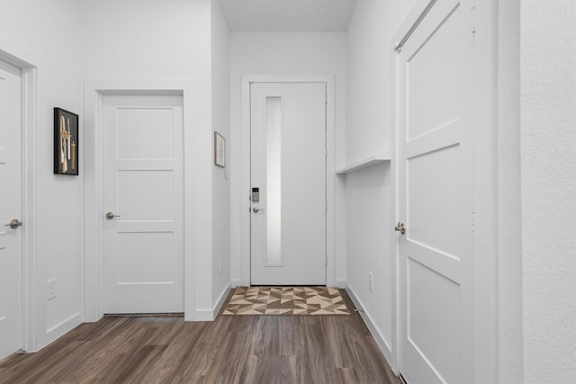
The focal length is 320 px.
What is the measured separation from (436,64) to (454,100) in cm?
25

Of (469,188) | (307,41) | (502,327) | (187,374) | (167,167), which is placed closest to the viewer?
(502,327)

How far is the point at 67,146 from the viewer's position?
2.44 m

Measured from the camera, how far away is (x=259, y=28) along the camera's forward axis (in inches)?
139

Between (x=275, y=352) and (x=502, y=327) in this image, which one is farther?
(x=275, y=352)

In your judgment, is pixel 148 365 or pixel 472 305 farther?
pixel 148 365

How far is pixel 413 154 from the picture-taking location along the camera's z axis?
1671 millimetres

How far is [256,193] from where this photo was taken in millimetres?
3645

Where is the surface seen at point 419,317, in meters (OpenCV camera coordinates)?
(0.66, 0.63, 1.62)

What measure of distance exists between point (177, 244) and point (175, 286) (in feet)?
1.20

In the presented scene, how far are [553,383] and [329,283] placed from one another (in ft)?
9.73

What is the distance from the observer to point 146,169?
278cm

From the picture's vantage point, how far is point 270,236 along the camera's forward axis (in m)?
3.68

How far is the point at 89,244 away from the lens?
2.67m

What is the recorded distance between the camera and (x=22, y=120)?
7.00 feet

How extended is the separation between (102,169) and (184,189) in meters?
0.72

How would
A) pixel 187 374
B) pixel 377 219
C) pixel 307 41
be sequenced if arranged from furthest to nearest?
pixel 307 41, pixel 377 219, pixel 187 374

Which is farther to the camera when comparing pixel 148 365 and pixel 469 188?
pixel 148 365

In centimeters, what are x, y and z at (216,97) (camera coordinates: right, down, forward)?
(-64, -85, 290)

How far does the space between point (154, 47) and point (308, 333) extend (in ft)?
8.58

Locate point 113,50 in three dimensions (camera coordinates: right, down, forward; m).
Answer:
(-1.45, -1.18, 2.69)

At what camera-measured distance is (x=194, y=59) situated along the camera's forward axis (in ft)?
8.88

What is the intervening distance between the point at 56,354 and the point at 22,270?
60 cm
